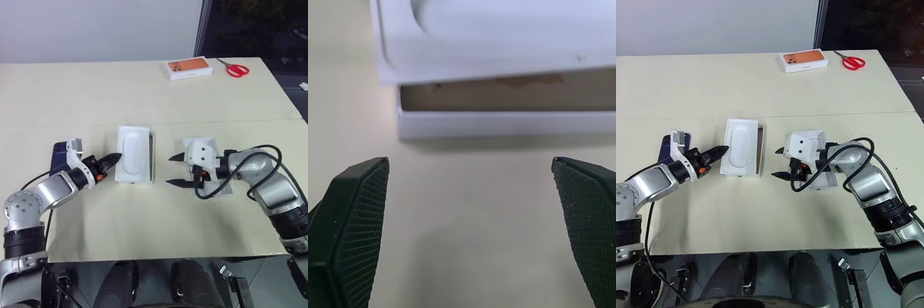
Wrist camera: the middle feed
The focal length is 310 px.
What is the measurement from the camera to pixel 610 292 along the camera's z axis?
0.234 feet

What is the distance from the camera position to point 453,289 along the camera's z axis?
0.415 feet

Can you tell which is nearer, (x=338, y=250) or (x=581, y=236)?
(x=338, y=250)

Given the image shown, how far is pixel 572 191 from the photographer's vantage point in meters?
0.091

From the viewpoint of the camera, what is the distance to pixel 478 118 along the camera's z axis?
156 mm

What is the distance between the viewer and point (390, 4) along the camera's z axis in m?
0.146

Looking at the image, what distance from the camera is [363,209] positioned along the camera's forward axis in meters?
0.073

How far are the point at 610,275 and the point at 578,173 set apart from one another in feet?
0.088

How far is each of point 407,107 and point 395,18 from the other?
0.142ft

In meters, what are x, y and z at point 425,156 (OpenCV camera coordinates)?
(-0.018, 0.001, 0.158)

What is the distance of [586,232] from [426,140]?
99 mm

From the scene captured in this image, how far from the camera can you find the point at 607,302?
0.237ft

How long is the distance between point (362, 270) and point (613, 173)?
0.216 ft

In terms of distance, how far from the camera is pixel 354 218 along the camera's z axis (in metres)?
0.067

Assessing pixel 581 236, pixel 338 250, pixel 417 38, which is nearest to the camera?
pixel 338 250

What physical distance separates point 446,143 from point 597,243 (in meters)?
0.100

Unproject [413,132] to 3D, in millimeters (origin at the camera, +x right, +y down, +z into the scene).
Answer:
(-25, -11, 158)

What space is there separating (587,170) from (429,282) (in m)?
0.076

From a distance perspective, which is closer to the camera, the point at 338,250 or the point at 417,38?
the point at 338,250

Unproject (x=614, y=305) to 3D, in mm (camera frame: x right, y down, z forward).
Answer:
(33, 33, 70)

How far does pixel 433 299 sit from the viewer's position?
122 mm

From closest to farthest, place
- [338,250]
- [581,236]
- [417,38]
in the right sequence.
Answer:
1. [338,250]
2. [581,236]
3. [417,38]
